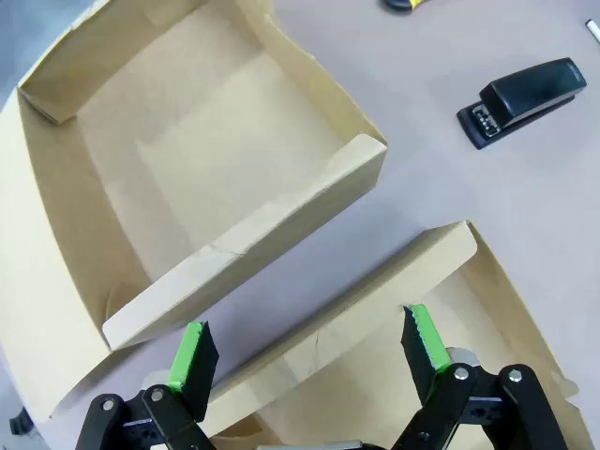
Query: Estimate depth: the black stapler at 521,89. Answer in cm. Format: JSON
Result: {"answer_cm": 17.9}
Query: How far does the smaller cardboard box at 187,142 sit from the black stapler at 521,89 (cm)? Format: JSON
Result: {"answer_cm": 25.0}
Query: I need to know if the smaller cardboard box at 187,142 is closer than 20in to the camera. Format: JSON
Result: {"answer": true}
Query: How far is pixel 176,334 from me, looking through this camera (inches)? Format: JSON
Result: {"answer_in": 9.8}
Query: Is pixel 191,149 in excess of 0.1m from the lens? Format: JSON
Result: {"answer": true}
